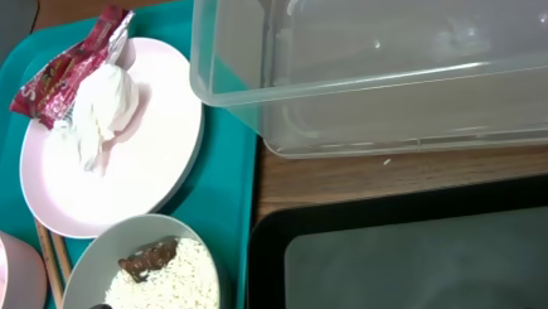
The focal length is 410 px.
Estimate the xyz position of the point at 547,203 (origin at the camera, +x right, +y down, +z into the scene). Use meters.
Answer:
(0.168, 0.030, 0.235)

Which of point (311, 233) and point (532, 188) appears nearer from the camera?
point (532, 188)

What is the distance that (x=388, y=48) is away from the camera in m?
0.316

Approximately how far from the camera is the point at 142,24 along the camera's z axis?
425mm

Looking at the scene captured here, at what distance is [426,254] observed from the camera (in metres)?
0.253

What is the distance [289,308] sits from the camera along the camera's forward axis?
27.4cm

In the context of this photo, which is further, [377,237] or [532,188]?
[377,237]

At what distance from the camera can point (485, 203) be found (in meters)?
0.241

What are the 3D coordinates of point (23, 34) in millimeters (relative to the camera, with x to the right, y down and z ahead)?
(-277, -132, 488)

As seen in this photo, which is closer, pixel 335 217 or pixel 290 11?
pixel 335 217

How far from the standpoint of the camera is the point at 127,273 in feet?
0.989

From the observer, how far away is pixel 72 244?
363 millimetres

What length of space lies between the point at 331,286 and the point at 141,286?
0.453ft

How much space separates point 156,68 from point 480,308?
12.65 inches

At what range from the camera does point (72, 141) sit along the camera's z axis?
0.398 m

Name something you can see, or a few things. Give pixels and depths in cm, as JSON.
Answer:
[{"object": "brown scrap", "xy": [149, 256], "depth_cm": 29.6}, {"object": "crumpled tissue", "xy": [102, 105], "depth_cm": 35.7}, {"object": "grey-green bowl", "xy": [102, 250], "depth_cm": 30.0}]

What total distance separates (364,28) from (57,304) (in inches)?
13.19

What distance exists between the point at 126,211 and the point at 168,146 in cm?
6.3
